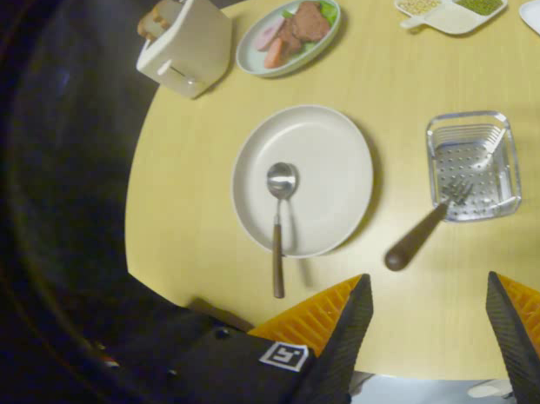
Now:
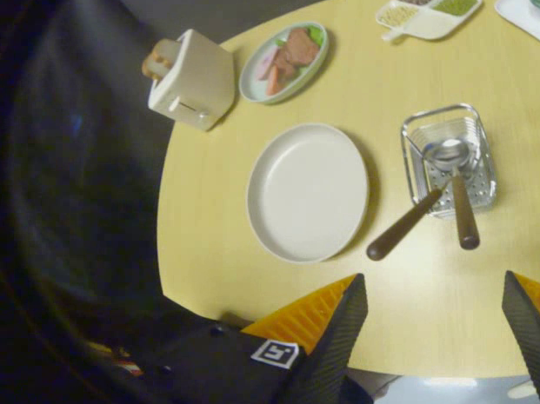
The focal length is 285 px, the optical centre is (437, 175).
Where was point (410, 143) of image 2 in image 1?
[431, 143]
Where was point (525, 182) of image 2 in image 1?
[530, 191]
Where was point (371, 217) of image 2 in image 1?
[371, 213]
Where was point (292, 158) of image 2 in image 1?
[287, 139]
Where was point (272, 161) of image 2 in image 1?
[265, 139]
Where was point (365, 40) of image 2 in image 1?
[380, 24]
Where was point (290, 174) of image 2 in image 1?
[282, 156]
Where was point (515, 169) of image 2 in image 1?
[522, 178]
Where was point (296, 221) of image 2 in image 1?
[284, 207]
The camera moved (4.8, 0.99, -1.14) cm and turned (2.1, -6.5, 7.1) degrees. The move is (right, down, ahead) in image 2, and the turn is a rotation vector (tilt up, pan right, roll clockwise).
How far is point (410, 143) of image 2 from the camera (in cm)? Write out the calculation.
Same point in image 1: (431, 143)
Lens distortion: too large to triangulate
Estimated depth ≈ 30.1 cm
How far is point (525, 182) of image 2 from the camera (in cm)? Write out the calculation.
Same point in image 1: (530, 191)
Lens distortion: small
Corrected for the turn = (530, 191) rotated by (-2.1, 6.5, -7.1) degrees = (569, 188)
Disparity in x = 569 − 525 = 44 px
Pixels from centre = 569 − 437 = 132 px
Depth = (focal length × move right − pixels from centre × move ahead) ÷ disparity = (285 × 4.8 − 132 × (-1.14)) ÷ 44 = (1368 − (-150.48)) ÷ 44 = 1518.48 ÷ 44 = 34.5 cm
